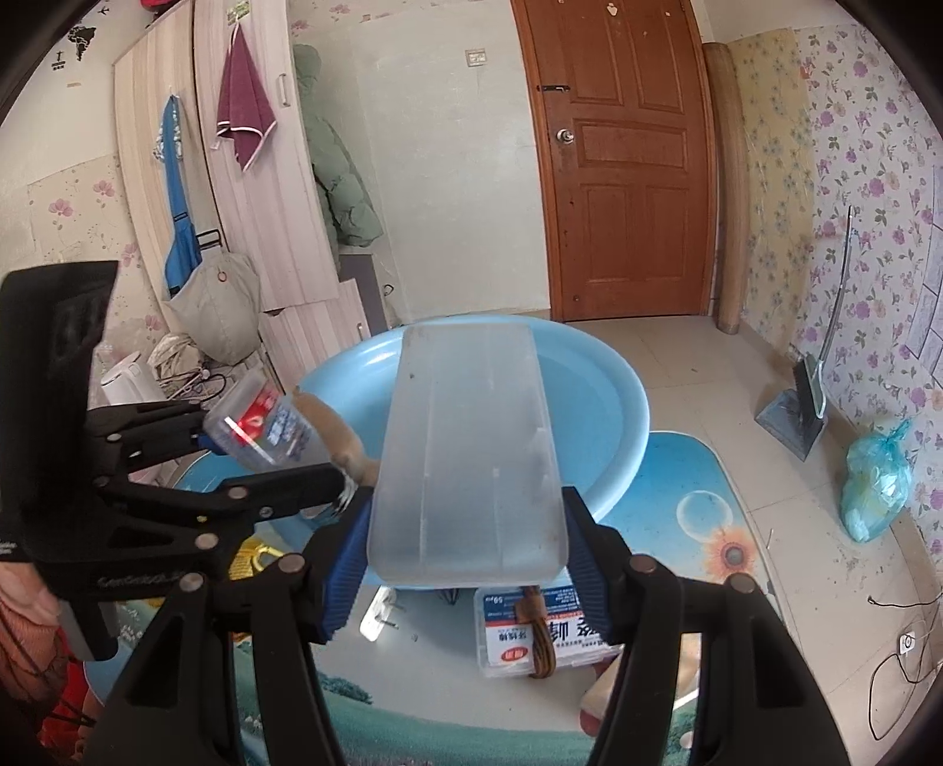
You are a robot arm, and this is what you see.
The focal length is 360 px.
**Question:** What's the camera depth reading for the frosted plastic case located at 466,501? (in mm) Roughly is fine.
**Answer:** 110

**Question:** Check whether the width of the frosted plastic case located at 466,501 is under 24 millimetres. Return a boolean.
**Answer:** false

